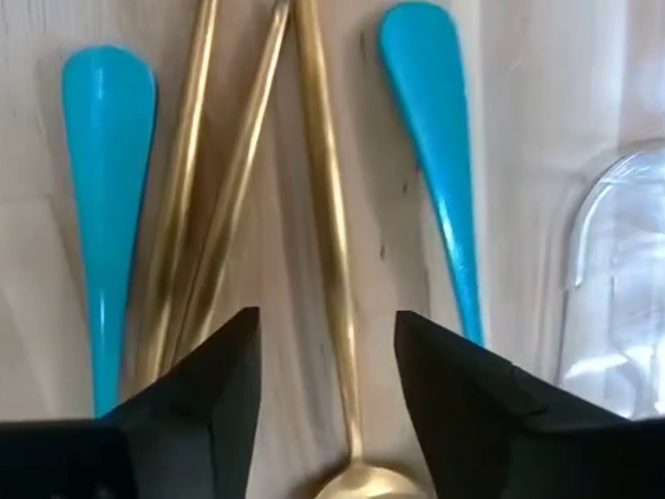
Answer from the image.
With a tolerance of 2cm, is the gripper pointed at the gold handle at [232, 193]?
no
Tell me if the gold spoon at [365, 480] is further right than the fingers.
yes
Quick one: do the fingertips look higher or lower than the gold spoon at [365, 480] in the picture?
higher
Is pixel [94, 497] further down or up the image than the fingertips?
down
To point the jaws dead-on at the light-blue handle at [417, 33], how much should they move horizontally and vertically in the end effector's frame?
right: 1.9cm and up: 6.7cm
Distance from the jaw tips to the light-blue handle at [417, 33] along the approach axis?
roughly 2.9cm
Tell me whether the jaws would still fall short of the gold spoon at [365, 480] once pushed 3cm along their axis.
no
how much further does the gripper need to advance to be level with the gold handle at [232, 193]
roughly 1.7cm
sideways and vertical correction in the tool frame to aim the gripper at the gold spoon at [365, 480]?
right: 1.2cm and down: 6.9cm
